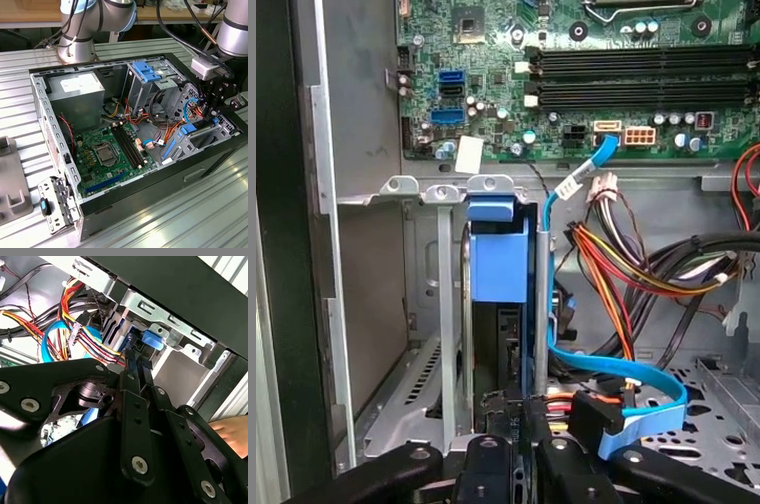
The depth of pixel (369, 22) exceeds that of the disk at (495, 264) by 3.3 inches.
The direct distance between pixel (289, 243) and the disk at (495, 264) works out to 3.0 inches.
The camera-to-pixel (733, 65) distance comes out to 10.6 inches.
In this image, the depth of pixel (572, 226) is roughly 10.9 inches.
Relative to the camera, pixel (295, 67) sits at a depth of 5.4 inches.
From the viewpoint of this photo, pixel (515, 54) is 11.0 inches away.
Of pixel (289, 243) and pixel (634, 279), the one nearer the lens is pixel (289, 243).
